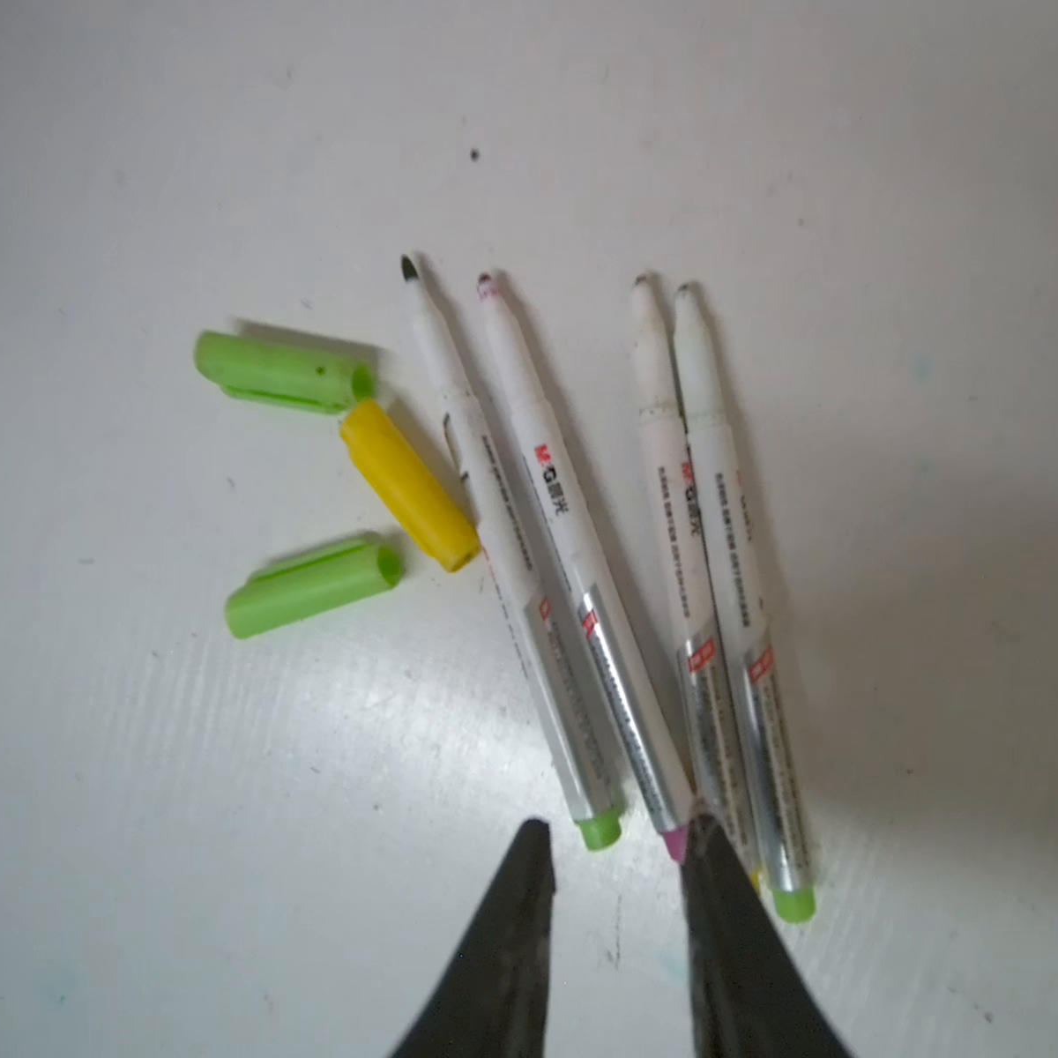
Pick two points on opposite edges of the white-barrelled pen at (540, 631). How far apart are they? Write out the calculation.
Physical size ≈ 12.9 cm
Edges: (428, 291), (610, 843)
Size in pixels = sqrt((610 - 428)^2 + (843 - 291)^2) = 581 px
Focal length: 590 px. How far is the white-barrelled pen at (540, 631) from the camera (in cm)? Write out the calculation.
Distance from the camera = focal length * physical size / size in pixels = 590 * 12.9 / 581 = 13.1 cm
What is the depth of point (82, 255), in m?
0.16
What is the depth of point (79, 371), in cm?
16.0
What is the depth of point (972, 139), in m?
0.13
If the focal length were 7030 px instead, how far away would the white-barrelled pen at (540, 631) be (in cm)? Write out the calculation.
Distance from the camera = focal length * physical size / size in pixels = 7030 * 12.9 / 581 = 156.1 cm
